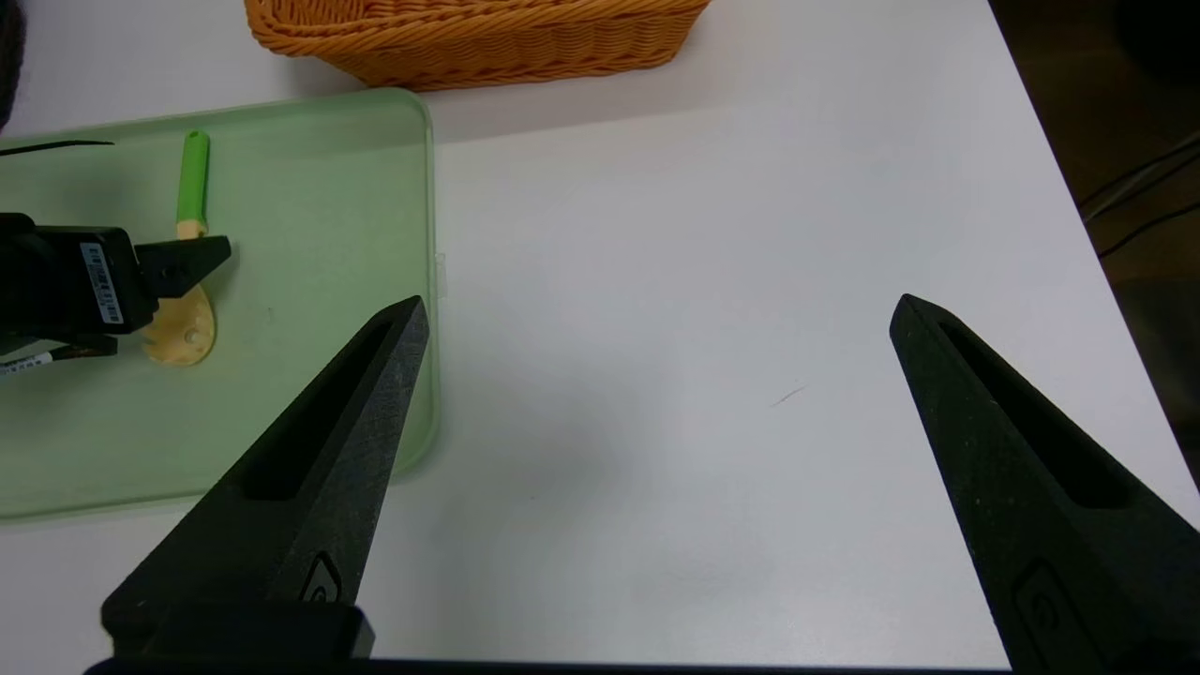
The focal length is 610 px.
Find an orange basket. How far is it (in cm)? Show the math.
Location: (423, 45)
Opposite edges: (263, 45), (681, 45)
Span in pixels = 681 - 263 = 418 px
True span ≈ 25.5 cm
Depth = focal length × true span / span in pixels = 610 × 25.5 / 418 = 37.2 cm
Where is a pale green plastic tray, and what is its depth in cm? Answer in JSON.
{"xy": [127, 429], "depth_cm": 35.9}
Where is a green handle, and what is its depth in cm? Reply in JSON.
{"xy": [193, 174], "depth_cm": 40.4}
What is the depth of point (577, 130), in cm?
41.7
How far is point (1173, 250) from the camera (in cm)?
125.8
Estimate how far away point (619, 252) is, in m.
0.384
